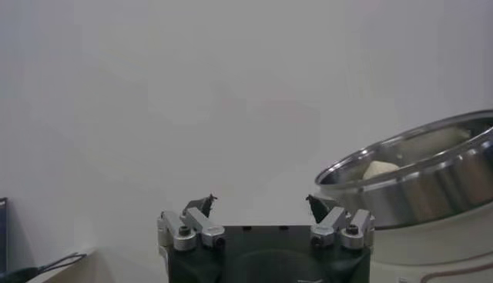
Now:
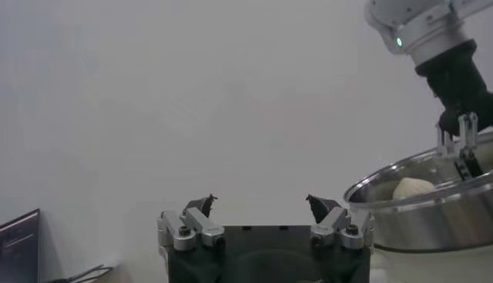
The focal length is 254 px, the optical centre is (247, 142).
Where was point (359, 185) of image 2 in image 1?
[331, 169]
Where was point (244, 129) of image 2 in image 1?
[222, 115]
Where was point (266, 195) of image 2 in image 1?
[243, 181]
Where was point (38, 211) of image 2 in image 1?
[5, 201]
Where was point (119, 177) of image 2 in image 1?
[93, 163]
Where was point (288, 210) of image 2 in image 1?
[265, 195]
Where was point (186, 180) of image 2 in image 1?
[163, 166]
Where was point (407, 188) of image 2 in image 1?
[375, 170]
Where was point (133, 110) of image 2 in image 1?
[107, 94]
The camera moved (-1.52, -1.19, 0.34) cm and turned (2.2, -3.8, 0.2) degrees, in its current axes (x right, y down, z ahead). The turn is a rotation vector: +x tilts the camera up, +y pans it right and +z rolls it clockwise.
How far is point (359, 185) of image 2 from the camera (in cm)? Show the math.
In image 1: (331, 169)
Lens distortion: small
Corrected for the turn = (331, 169) rotated by (-2.2, 3.8, -0.2) degrees = (351, 179)
Shift in x = 351 - 359 = -8 px, too small to triangulate
Estimated depth ≈ 51.2 cm
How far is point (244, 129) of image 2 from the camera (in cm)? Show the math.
In image 1: (222, 115)
Lens distortion: small
Corrected for the turn = (222, 115) rotated by (-2.2, 3.8, -0.2) degrees = (239, 125)
Shift in x = 239 - 244 = -5 px, too small to triangulate
Estimated depth ≈ 70.0 cm
